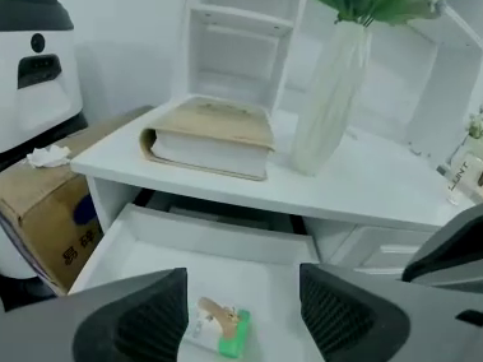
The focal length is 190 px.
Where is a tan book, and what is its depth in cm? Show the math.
Position in the image: (213, 135)
Edges: (150, 123), (273, 146)
Span in the image = sqrt((273 - 150)^2 + (146 - 123)^2) = 125 px
Real span: about 14.8 cm
Distance = focal length * real span / span in the image = 190 * 14.8 / 125 = 22.5 cm
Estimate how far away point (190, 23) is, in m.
0.40
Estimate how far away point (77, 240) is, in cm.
32.2
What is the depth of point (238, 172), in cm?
23.6
